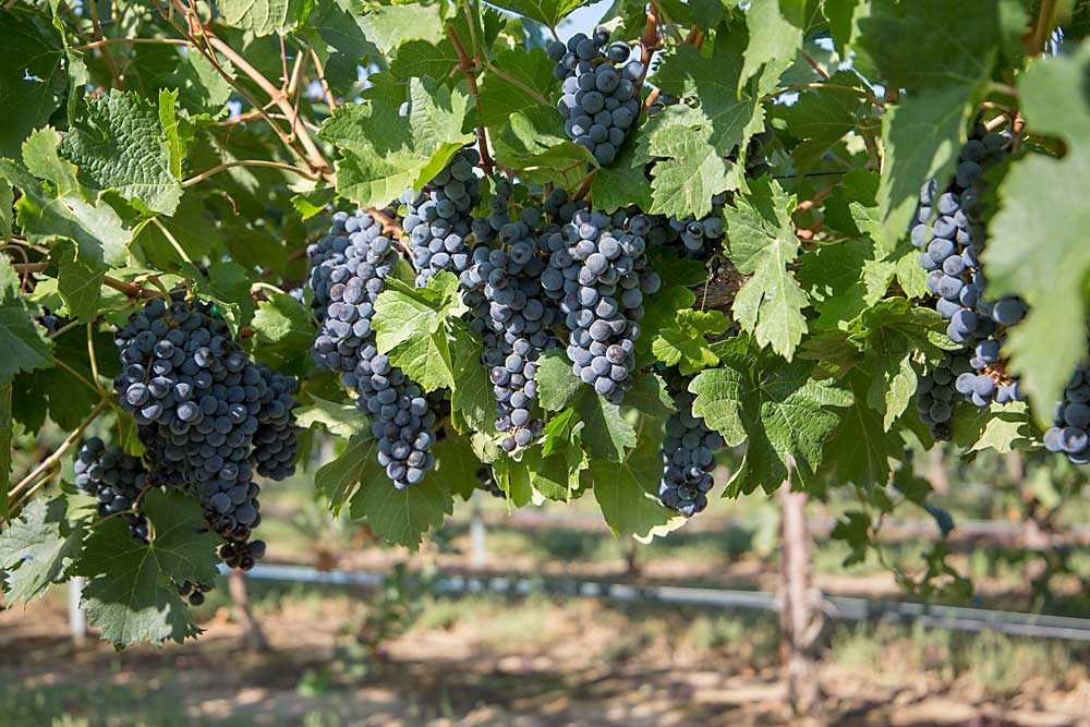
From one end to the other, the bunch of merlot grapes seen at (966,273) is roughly 156 millimetres.
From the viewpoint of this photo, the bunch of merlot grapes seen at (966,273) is 737 millimetres away.
